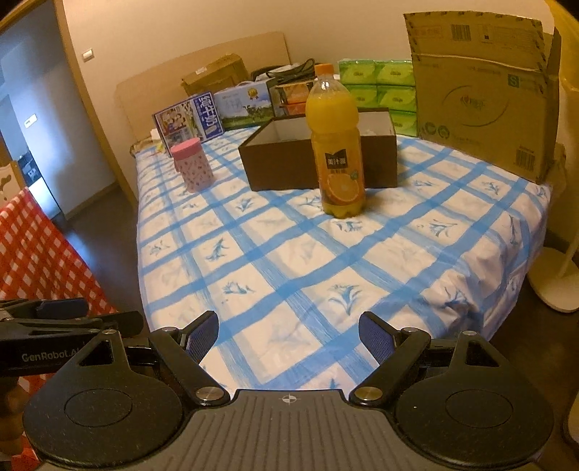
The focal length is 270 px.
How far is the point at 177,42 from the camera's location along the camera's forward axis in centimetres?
139.2

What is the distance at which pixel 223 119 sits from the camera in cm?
116.1

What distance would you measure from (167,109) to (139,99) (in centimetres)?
82.2

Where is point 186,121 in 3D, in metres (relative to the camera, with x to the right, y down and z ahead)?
(-0.457, -0.575, 1.050)

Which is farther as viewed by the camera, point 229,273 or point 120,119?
point 120,119

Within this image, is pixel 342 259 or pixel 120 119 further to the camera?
pixel 120 119

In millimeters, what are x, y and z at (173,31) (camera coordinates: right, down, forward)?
(-822, -1564, 1324)

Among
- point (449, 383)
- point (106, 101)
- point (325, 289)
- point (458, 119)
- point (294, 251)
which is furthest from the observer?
point (106, 101)

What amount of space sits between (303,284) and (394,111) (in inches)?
26.49

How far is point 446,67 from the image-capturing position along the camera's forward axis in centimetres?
48.9

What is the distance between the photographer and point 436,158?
602 millimetres

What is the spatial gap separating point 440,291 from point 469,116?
520 millimetres

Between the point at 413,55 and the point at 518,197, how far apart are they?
477 millimetres

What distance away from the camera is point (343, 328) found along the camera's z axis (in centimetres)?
32.1

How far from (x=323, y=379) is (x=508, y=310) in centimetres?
45.1

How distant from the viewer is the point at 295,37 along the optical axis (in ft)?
5.29

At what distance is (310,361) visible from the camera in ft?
0.98

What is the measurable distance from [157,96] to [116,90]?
324 mm

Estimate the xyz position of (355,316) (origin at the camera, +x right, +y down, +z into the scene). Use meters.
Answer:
(0.084, 0.084, 0.329)

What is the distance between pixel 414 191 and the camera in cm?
51.4

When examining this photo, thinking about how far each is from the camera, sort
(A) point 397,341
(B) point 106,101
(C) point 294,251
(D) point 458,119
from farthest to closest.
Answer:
(B) point 106,101 → (D) point 458,119 → (C) point 294,251 → (A) point 397,341

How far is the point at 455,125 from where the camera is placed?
0.58m

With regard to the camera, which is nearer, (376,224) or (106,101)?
(376,224)
